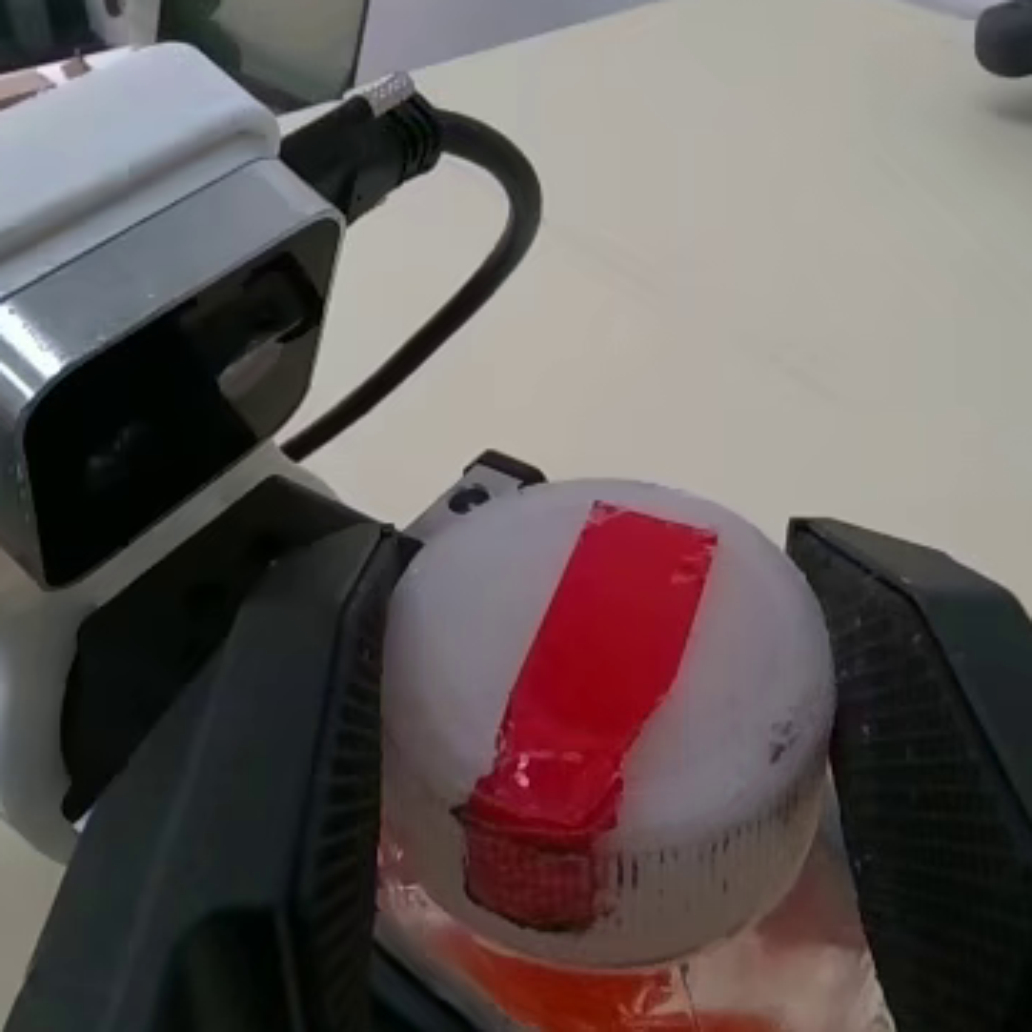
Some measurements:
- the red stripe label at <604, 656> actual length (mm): 34
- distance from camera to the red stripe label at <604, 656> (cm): 9
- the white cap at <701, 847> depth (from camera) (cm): 8
